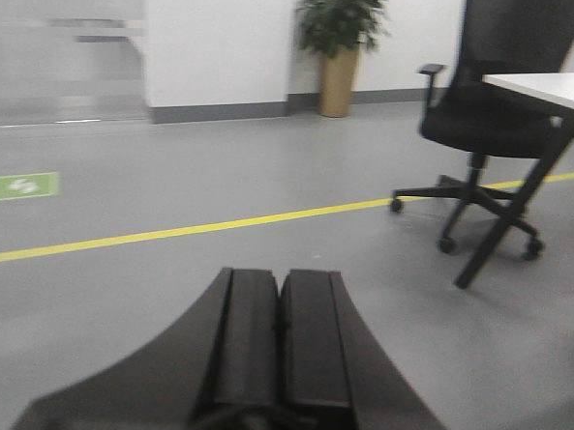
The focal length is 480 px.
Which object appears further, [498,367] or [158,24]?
[158,24]

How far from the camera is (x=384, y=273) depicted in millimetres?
1780

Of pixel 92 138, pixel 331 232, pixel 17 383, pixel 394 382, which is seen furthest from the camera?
pixel 92 138

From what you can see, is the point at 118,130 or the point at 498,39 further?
the point at 118,130

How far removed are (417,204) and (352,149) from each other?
845 millimetres

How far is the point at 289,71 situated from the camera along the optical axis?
3729mm

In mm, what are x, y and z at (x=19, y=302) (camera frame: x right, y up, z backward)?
(-827, -273, -1477)

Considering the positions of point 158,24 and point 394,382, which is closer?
point 394,382

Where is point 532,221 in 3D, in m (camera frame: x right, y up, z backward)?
(1.108, -0.029, -2.227)

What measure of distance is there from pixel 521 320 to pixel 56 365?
139.3 cm

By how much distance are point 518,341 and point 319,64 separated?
2.859m

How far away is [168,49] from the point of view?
3.217m

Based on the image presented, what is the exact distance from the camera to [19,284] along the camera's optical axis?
5.125 ft

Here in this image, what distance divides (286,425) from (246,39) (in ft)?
11.762

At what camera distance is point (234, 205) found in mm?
2212

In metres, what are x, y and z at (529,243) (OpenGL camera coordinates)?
(0.960, -0.110, -1.954)

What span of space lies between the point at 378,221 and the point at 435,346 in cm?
79.7

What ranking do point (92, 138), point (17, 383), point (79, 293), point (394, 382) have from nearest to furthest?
1. point (394, 382)
2. point (17, 383)
3. point (79, 293)
4. point (92, 138)

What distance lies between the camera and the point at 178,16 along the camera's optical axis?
10.361 ft

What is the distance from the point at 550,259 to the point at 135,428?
214.4 centimetres

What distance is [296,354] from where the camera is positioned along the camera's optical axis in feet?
0.297

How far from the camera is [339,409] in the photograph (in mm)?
79

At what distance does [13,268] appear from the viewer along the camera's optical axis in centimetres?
165.0
